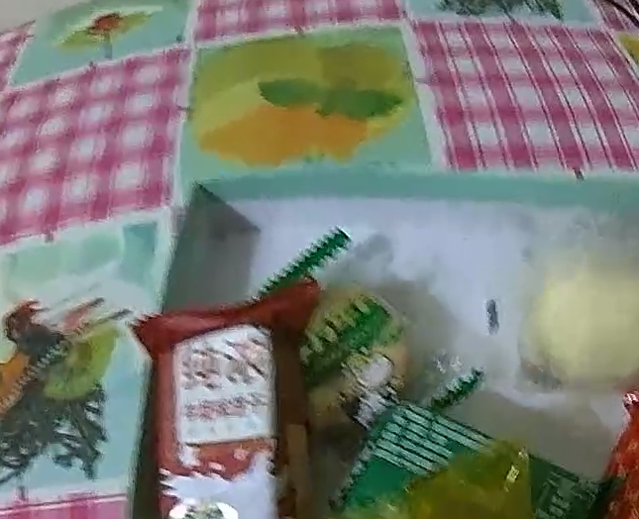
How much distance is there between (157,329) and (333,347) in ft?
0.19

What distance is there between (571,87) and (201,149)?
0.621ft

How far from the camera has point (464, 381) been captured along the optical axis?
197mm

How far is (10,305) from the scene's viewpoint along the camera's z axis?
0.836ft

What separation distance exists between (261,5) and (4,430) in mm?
276

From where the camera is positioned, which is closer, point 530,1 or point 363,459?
point 363,459

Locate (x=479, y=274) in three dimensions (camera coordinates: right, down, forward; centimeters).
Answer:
(6.2, 0.5, 23.5)

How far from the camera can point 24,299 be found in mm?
256

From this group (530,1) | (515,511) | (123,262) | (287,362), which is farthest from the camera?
(530,1)

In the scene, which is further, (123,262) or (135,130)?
(135,130)

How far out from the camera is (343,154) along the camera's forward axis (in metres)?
0.28

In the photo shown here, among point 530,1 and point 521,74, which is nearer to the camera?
point 521,74

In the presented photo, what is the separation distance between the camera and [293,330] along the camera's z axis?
0.18m

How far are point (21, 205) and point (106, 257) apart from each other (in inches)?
2.69

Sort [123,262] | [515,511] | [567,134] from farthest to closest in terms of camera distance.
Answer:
[567,134], [123,262], [515,511]

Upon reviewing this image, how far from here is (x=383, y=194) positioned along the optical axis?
241mm

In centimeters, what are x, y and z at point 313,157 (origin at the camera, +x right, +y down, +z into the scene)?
(-0.4, -4.7, 27.8)

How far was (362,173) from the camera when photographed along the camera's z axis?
23.7 centimetres

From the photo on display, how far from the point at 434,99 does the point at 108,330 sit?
18.5 centimetres

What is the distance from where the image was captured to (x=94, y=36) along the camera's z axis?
36.3 centimetres

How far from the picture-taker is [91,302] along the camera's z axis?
0.25m

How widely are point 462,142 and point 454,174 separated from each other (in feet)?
0.17

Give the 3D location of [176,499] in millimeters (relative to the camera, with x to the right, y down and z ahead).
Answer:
(-44, 68, 166)
